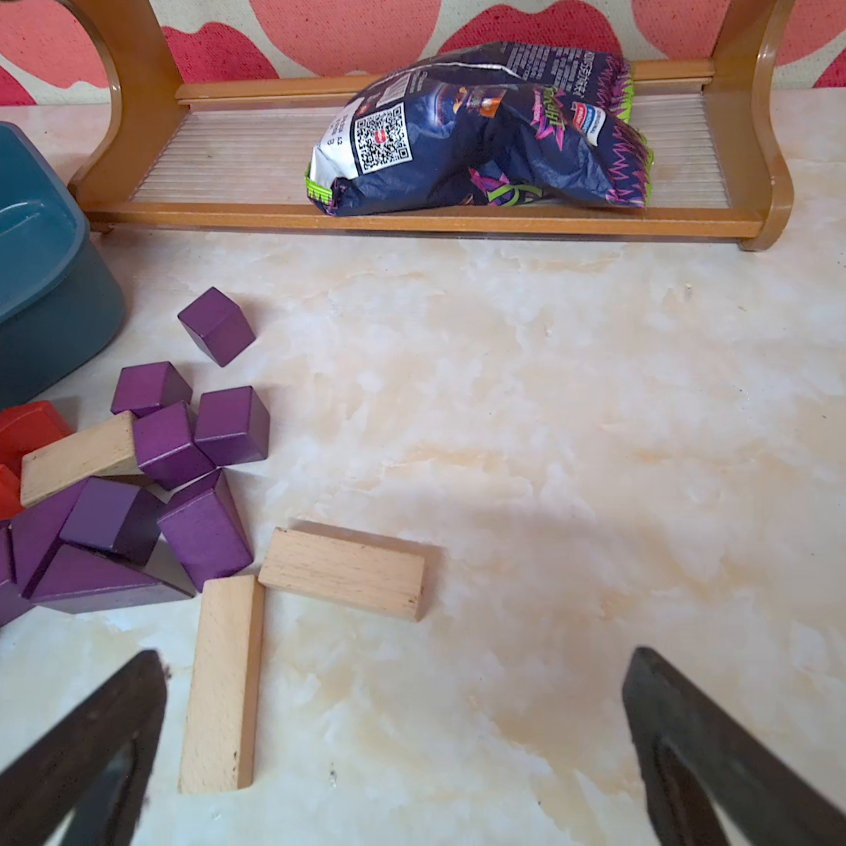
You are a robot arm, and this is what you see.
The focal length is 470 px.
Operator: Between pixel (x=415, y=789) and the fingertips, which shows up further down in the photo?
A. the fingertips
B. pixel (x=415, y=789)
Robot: B.
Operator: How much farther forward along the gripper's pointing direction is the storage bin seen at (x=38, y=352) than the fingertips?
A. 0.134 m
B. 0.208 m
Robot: B.
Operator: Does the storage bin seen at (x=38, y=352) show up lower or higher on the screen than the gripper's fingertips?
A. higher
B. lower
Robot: A.
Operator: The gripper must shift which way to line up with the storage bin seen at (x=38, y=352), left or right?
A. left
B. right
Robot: A.
